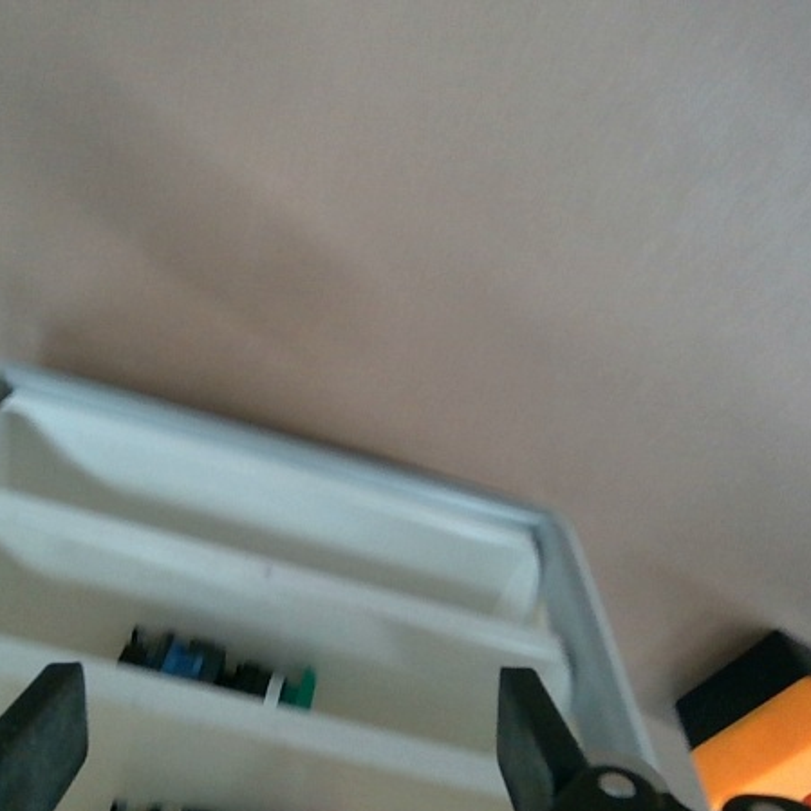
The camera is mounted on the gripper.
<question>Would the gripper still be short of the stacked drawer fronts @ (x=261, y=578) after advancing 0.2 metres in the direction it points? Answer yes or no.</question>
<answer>No</answer>
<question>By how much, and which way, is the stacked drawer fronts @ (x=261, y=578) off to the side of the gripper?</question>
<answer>1.8 centimetres to the left</answer>
